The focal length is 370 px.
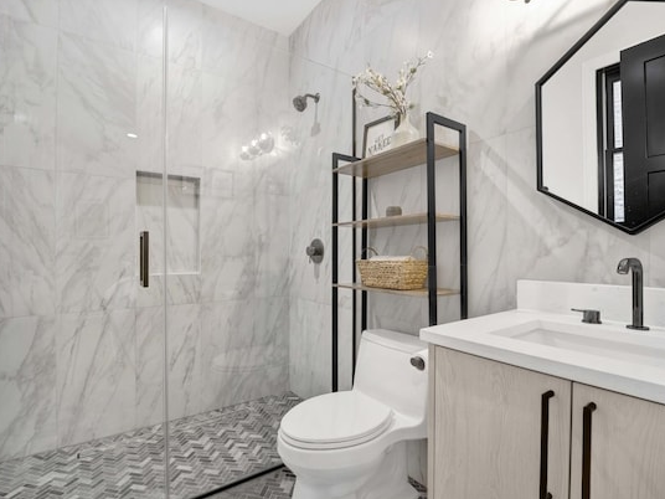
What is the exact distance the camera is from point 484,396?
3.00 feet

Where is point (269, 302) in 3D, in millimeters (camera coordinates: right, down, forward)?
(-355, 297, 2064)

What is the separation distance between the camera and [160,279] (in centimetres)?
180

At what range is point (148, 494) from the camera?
1567 mm

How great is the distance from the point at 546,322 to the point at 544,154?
59cm

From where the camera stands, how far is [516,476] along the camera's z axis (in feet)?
2.81

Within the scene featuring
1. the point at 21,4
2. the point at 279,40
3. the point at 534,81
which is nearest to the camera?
the point at 534,81

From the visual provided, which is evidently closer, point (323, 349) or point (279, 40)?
point (323, 349)

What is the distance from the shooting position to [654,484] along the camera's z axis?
0.66 meters

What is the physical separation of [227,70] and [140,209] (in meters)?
0.87

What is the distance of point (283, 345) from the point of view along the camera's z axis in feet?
6.92

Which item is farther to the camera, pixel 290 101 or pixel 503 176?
pixel 290 101

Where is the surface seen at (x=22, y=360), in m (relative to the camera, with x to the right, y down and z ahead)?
(-1.42, 0.51, 1.64)

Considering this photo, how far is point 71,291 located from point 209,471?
1116mm

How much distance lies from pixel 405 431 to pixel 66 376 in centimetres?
163

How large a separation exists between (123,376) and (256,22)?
7.65 ft

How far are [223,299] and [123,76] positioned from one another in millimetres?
1287

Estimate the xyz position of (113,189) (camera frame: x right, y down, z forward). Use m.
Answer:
(-1.12, -0.31, 1.85)

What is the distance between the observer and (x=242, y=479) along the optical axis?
67.9 inches

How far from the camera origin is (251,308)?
200cm

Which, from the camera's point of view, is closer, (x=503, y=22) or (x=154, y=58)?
(x=503, y=22)

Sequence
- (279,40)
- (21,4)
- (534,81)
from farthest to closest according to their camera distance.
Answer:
(279,40) → (21,4) → (534,81)

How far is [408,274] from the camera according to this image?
1563 millimetres
